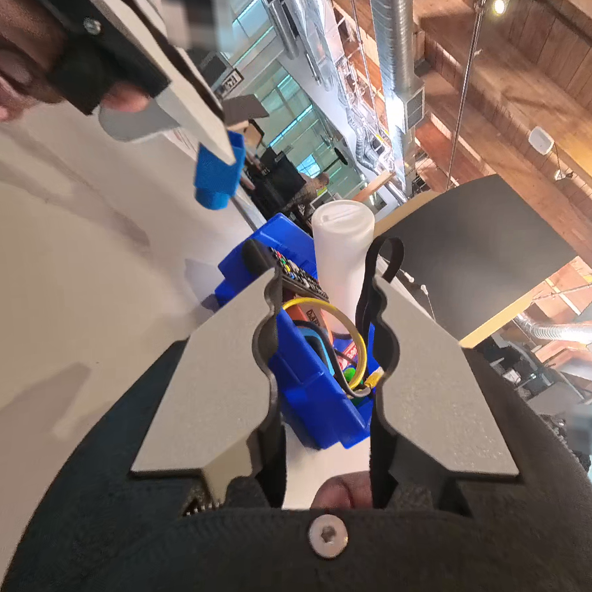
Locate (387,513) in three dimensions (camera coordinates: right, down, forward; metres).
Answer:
(0.015, 0.035, 0.051)

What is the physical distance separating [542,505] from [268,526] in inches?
1.89

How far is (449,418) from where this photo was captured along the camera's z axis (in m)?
0.07

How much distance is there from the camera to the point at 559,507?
0.172ft

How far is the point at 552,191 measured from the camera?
3.90 m

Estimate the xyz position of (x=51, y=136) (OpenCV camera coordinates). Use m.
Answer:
(-0.199, -0.131, 0.304)

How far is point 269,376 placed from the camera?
83 millimetres

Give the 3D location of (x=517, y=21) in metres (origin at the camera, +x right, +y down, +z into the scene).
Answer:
(2.035, -2.487, 2.922)

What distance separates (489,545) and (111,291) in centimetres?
23.3

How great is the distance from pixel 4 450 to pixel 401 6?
4083 mm

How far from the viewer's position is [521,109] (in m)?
3.07

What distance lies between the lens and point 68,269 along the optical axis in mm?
210

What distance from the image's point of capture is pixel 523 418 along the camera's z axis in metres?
0.07

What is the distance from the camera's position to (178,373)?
0.09m

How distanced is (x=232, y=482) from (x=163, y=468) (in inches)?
0.54

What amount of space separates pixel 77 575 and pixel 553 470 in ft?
0.27

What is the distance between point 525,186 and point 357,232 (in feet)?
15.96

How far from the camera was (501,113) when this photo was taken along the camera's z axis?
12.906 ft
